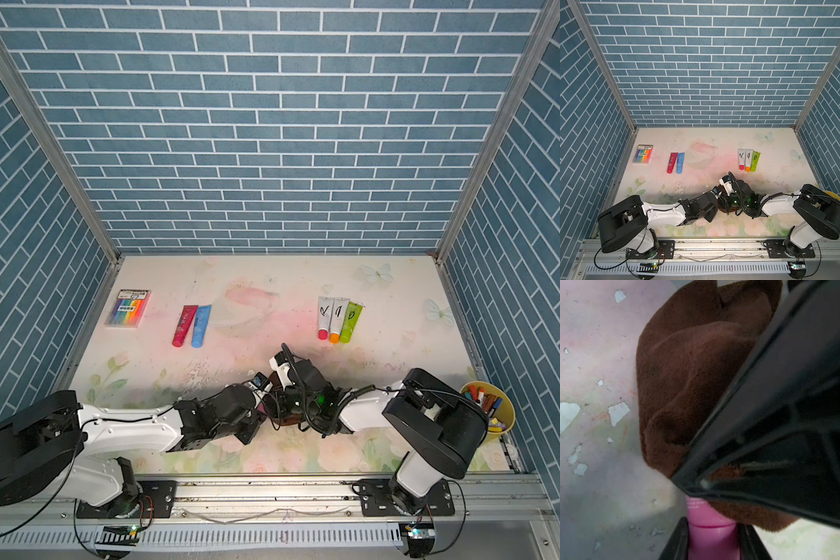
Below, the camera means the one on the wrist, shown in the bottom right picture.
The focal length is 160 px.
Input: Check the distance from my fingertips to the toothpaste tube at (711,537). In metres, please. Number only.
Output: 0.014
